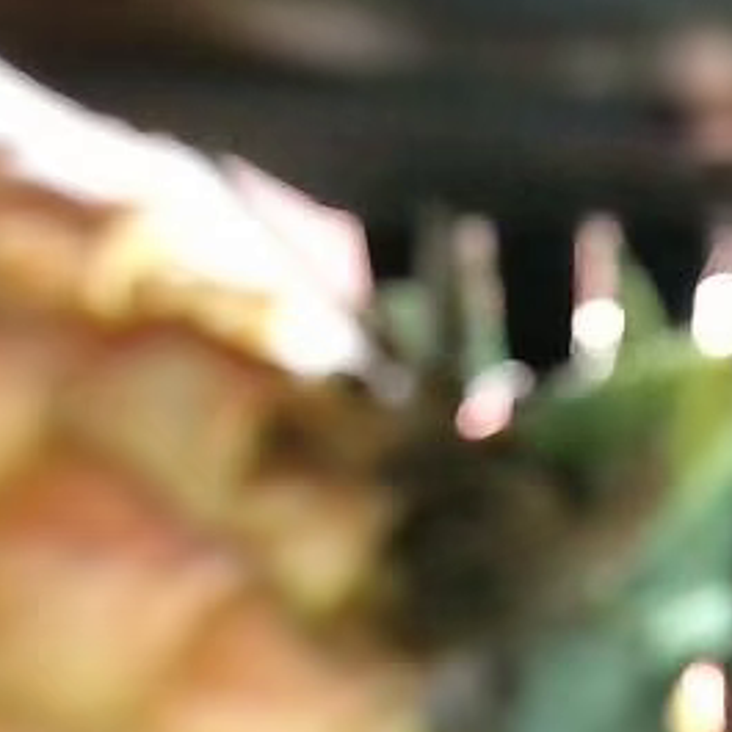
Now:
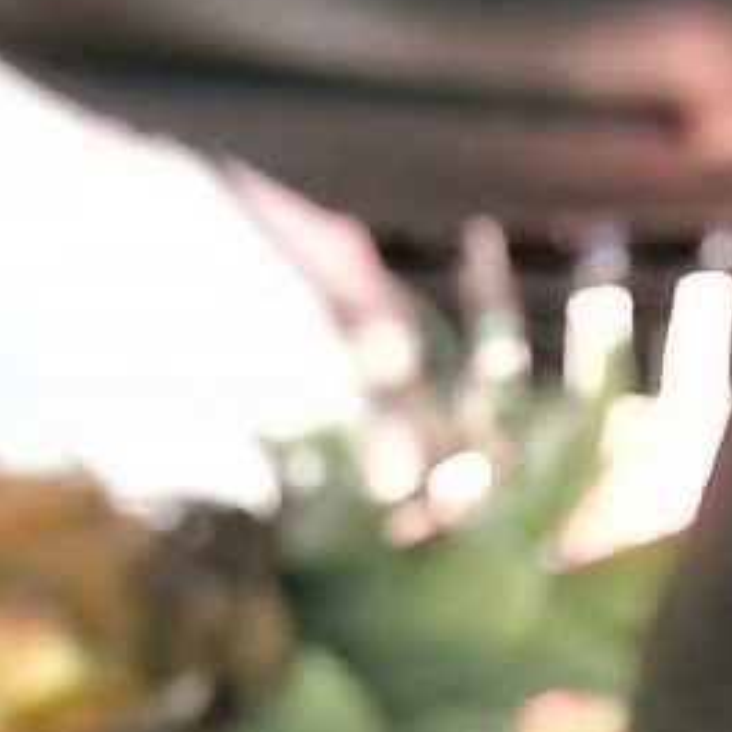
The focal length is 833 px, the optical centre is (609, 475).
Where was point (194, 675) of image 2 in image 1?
moved
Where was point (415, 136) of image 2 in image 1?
on the gripper
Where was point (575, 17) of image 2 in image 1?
on the gripper
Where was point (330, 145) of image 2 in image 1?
on the gripper
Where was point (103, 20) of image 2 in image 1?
on the gripper
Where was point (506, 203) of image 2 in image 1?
on the gripper
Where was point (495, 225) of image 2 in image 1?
on the gripper
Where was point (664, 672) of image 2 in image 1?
on the gripper
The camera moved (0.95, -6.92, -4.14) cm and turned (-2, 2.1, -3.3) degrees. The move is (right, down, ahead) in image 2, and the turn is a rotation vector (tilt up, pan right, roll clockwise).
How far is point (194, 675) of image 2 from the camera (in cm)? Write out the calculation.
In image 1: it moved, so can't triangulate
Depth by eye ≈ 11.1 cm
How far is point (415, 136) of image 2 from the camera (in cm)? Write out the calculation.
In image 1: it moves with the camera, so can't triangulate
Depth by eye ≈ 6.0 cm
